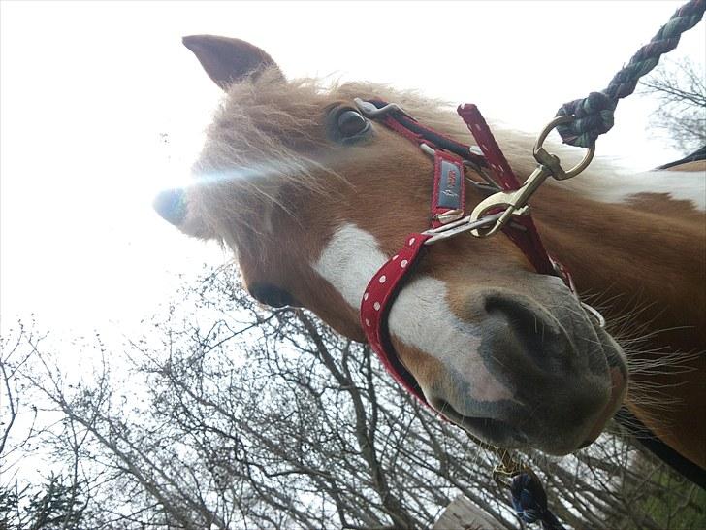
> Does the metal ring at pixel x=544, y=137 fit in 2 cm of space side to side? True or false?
false
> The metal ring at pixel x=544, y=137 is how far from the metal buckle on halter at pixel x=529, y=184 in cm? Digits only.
4.3
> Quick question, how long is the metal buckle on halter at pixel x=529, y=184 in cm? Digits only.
10.1
